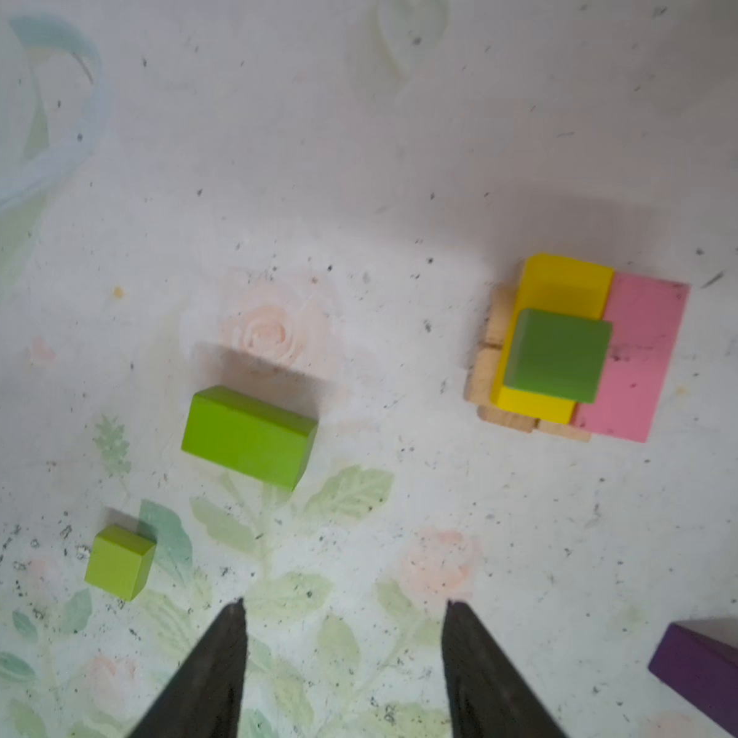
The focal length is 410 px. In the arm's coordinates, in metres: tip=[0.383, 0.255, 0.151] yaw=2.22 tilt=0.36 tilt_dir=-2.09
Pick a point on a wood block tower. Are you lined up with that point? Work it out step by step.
Wood block tower: at (578, 357)
Where the gripper would land: (377, 454)
Offset right in the image ~ 0.076 m
Offset up in the image ~ 0.054 m
Image right, in the arm's axes = (cos(yaw), sin(yaw)) = (cos(2.22), sin(2.22)) = (-0.605, 0.797)
Image up, in the arm's axes = (-sin(yaw), cos(yaw)) = (-0.797, -0.605)
Move = offset right * image right + offset up * image up = 0.076 * (-0.605, 0.797) + 0.054 * (-0.797, -0.605) = (-0.089, 0.028) m
Goal = tip + move = (0.383, 0.255) + (-0.089, 0.028) = (0.294, 0.283) m
Length of the move = sqrt((-0.089)**2 + 0.028**2) = 0.093 m
Lined up (within 0.02 m)? 0.093 >= 0.02, so no
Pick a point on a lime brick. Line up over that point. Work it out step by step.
Lime brick: at (247, 437)
Where the gripper would land: (377, 454)
Offset right in the image ~ -0.061 m
Offset up in the image ~ 0.015 m
Image right, in the arm's axes = (cos(yaw), sin(yaw)) = (cos(2.22), sin(2.22)) = (-0.605, 0.797)
Image up, in the arm's axes = (-sin(yaw), cos(yaw)) = (-0.797, -0.605)
Move = offset right * image right + offset up * image up = -0.061 * (-0.605, 0.797) + 0.015 * (-0.797, -0.605) = (0.025, -0.058) m
Goal = tip + move = (0.383, 0.255) + (0.025, -0.058) = (0.408, 0.197) m
Length of the move = sqrt(0.025**2 + (-0.058)**2) = 0.063 m
Lined up to begin with (within 0.02 m)? 0.063 >= 0.02, so no
